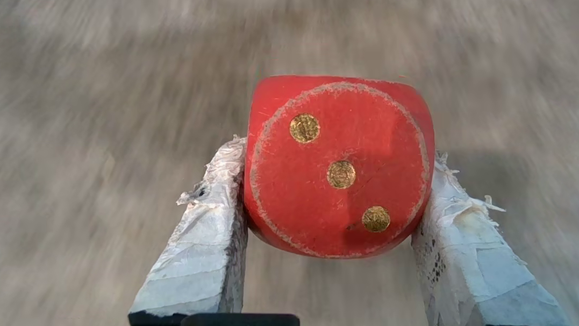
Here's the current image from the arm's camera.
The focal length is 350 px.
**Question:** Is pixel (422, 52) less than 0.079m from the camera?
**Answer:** no

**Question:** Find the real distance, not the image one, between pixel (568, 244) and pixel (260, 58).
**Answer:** approximately 0.191m

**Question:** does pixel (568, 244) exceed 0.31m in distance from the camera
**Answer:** no

